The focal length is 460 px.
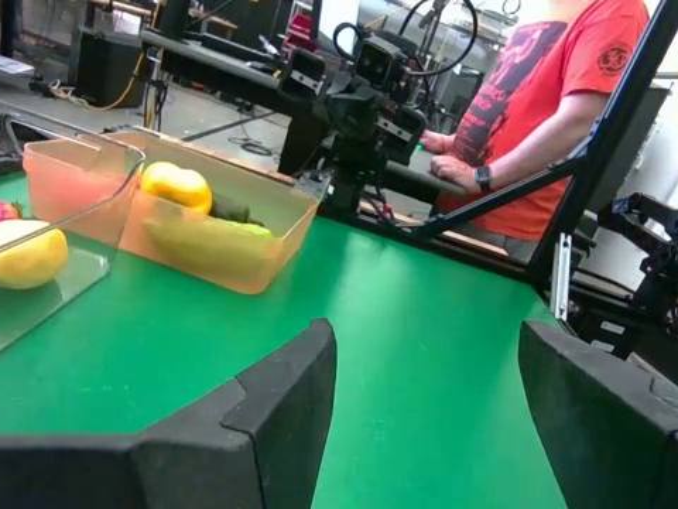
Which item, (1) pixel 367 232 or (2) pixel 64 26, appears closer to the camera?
(1) pixel 367 232

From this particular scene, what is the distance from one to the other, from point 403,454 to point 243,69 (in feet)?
3.042

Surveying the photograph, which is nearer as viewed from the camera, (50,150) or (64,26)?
(50,150)

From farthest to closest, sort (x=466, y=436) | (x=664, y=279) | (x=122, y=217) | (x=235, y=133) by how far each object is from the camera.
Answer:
(x=235, y=133)
(x=664, y=279)
(x=122, y=217)
(x=466, y=436)

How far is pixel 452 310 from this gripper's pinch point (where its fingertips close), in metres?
0.498

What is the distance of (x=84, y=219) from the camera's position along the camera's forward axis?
16.43 inches

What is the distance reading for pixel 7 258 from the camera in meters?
0.343

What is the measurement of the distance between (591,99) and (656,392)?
97.2cm

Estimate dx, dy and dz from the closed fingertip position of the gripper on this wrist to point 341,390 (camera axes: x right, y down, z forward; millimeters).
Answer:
(-19, 92, 268)

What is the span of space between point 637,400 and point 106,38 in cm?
443.0

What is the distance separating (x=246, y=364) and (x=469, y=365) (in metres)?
0.236

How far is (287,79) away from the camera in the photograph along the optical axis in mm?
574

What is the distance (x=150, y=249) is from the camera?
46.8 cm

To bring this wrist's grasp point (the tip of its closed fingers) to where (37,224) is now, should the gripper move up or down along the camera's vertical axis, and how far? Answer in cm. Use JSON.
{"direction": "up", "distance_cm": 4.3}

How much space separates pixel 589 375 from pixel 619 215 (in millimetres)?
748

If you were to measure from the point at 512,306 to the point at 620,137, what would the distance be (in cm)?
32.2

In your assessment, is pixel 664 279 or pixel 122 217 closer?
pixel 122 217

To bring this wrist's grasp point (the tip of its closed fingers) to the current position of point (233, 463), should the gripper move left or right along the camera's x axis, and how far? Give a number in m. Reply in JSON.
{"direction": "left", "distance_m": 0.034}

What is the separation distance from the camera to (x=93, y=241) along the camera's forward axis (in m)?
0.443

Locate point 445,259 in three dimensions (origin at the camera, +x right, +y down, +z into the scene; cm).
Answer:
(18.2, 0.9, 76.4)

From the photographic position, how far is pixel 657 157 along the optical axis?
354.8cm

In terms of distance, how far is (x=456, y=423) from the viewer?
37.8 centimetres

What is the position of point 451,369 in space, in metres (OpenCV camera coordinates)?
(0.114, 0.117, 0.453)

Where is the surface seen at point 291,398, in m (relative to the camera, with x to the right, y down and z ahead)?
(-0.007, 0.023, 0.074)

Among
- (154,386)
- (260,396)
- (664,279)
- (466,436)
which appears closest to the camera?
(260,396)

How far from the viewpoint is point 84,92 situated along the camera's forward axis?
153.71 inches

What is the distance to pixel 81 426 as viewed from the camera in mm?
280
